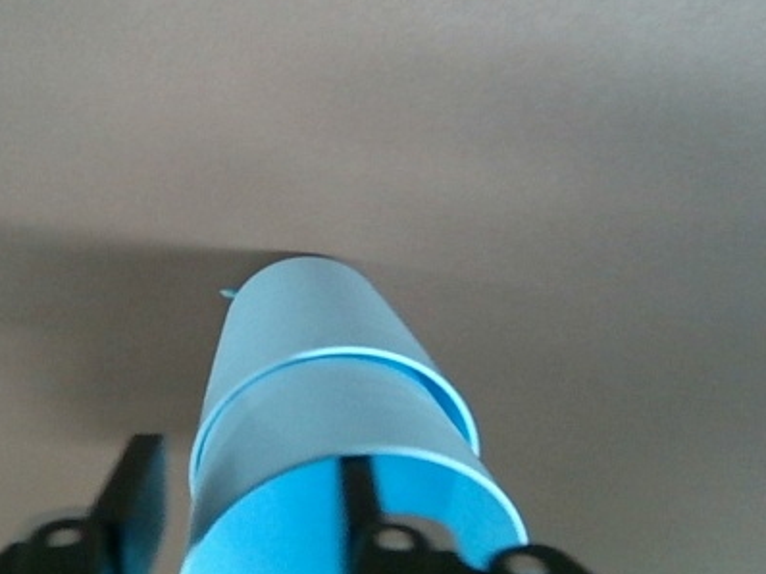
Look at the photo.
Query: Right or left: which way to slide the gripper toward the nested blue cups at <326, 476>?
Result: right
